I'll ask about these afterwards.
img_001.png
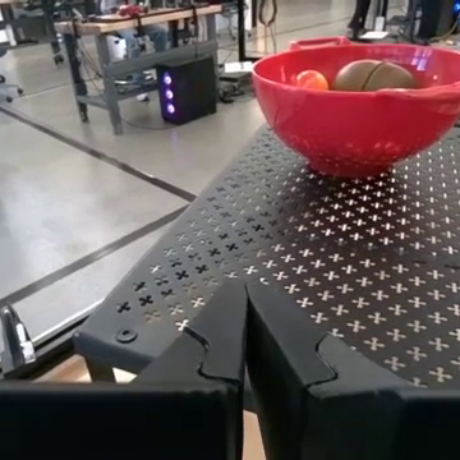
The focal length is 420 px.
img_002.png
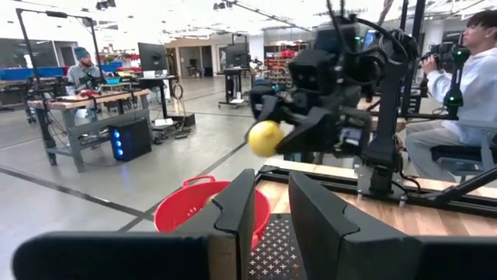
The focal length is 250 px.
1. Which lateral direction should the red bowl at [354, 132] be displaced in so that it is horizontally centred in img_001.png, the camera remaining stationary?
Left.
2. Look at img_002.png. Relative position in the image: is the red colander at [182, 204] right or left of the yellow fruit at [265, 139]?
Left.
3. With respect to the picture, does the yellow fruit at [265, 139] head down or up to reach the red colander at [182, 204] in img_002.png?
Down.
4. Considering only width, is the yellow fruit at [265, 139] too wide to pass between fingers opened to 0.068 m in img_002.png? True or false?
False.
